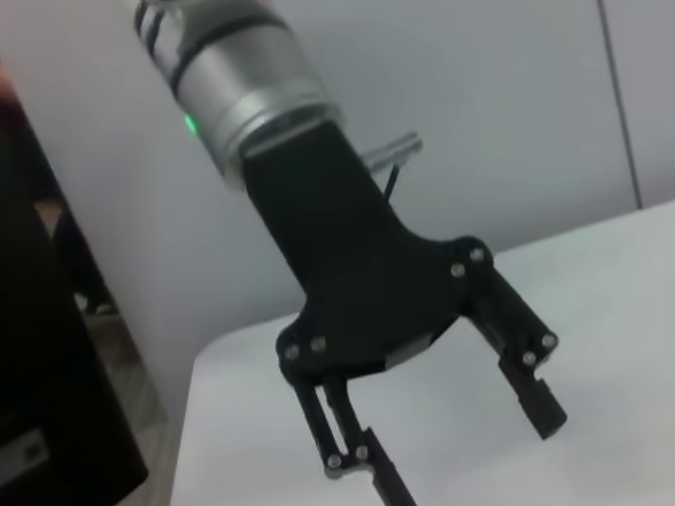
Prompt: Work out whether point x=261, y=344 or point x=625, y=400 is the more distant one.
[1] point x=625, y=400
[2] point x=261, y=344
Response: [2]

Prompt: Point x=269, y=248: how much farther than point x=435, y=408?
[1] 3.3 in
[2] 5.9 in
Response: [2]

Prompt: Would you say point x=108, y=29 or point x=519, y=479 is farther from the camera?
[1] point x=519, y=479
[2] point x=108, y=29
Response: [2]

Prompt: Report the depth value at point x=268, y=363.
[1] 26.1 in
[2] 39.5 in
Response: [1]

